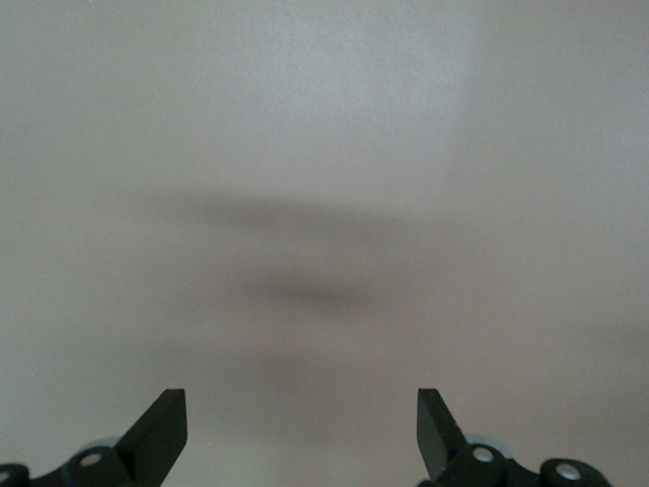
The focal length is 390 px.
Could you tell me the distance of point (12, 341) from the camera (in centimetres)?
48.4

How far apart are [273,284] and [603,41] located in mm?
436

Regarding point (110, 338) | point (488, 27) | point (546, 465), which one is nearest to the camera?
point (546, 465)

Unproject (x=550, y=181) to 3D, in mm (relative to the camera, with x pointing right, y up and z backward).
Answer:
(250, 75, -438)

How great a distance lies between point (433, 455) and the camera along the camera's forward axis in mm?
127

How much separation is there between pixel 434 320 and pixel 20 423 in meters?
0.558

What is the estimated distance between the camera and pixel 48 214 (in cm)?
44.1

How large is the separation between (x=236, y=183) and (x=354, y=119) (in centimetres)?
14.6

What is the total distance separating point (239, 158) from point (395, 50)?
19.8 cm

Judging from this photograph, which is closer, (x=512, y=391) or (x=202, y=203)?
(x=202, y=203)

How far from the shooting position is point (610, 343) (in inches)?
19.55

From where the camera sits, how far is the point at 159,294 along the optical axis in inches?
18.50

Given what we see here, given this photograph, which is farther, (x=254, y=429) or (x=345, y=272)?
(x=254, y=429)

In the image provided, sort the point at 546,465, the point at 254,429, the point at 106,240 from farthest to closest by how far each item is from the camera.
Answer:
1. the point at 254,429
2. the point at 106,240
3. the point at 546,465

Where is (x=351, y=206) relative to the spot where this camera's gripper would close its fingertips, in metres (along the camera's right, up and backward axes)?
(0.037, 0.109, -0.279)

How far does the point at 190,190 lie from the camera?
43.6 centimetres

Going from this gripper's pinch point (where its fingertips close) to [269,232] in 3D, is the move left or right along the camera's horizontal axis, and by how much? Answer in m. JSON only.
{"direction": "left", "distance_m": 0.057}

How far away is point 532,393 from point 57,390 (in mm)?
622

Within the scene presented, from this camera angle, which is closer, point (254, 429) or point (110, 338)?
point (110, 338)

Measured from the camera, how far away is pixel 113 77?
403 mm

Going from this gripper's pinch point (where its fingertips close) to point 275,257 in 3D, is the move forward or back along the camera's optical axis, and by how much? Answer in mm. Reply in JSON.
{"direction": "forward", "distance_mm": 294}

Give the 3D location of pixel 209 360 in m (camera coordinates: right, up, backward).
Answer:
(-0.150, -0.143, -0.496)

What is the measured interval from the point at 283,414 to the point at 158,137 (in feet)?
1.229

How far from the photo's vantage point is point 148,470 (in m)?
0.120

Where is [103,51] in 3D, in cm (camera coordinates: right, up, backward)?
(-22.8, 20.0, -39.6)

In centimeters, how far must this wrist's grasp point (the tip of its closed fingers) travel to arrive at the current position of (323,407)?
38.3

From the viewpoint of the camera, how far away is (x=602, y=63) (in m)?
0.405
